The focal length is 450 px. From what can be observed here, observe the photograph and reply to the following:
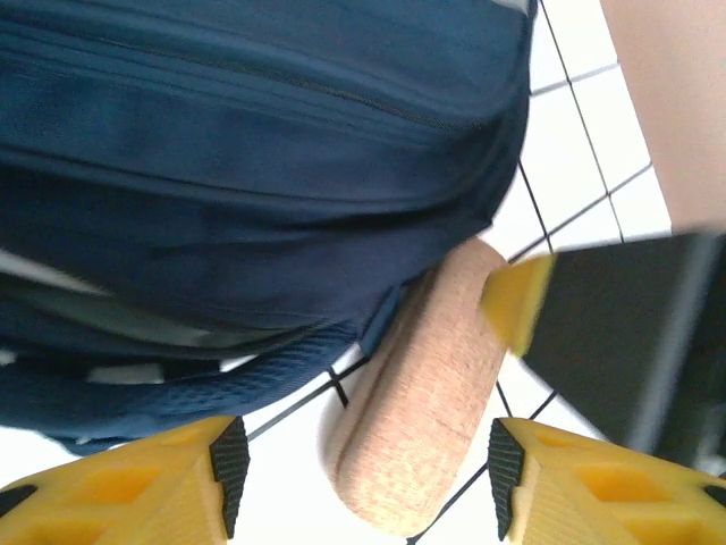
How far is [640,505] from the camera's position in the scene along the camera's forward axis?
0.194 feet

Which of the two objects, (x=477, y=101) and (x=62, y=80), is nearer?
(x=62, y=80)

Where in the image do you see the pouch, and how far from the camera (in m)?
[421,420], 0.208 m

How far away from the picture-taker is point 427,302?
231mm

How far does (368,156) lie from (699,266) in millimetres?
101

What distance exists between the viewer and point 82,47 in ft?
0.36

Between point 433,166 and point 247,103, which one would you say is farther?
point 433,166

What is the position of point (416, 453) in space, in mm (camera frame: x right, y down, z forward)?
(26, 82, 206)

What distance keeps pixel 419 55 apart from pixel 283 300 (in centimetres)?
9.6

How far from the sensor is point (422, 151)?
0.17m

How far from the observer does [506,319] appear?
14.2 cm

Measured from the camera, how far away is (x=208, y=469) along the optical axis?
0.07m

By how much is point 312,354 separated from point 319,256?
0.131 feet

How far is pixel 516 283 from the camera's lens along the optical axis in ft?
0.46

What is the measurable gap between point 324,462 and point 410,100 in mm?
166

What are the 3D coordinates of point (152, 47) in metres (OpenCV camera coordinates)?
(-0.053, -0.058, 0.113)

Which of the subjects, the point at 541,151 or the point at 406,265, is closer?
the point at 406,265

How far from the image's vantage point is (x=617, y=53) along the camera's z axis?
1.372ft
